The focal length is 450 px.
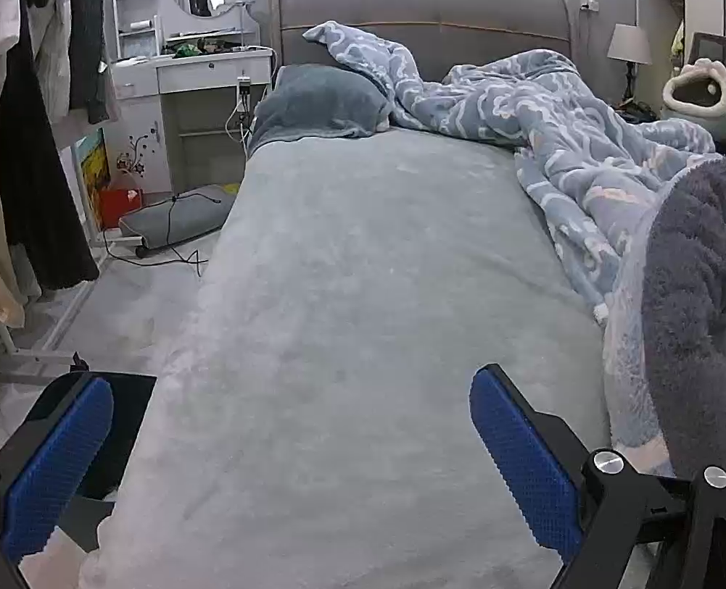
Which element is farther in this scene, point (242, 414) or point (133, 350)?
point (133, 350)

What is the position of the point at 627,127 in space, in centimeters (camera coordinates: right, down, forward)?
(67.7, -38.0, 91.1)

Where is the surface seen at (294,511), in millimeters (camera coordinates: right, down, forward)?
(-38, 137, 255)

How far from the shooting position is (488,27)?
5.720 feet

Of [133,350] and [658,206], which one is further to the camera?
[133,350]

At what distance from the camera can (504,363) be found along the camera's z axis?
0.388 m

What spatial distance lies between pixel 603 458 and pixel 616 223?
0.499 metres

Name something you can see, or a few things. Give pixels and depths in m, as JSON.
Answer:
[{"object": "blue patterned duvet", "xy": [581, 145], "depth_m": 0.746}, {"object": "grey-green bed", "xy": [363, 298], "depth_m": 0.477}]

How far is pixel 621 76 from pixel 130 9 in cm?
264.7

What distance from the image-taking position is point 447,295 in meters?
0.485

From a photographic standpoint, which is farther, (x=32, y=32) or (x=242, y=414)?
(x=32, y=32)

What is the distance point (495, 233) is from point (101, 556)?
605 millimetres

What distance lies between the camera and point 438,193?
77.2 cm

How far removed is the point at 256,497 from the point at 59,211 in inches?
28.25

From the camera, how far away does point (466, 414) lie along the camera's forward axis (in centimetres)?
33.6

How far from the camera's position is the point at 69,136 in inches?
42.89

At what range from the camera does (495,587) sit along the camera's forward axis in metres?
0.211

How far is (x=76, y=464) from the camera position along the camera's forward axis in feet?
0.264
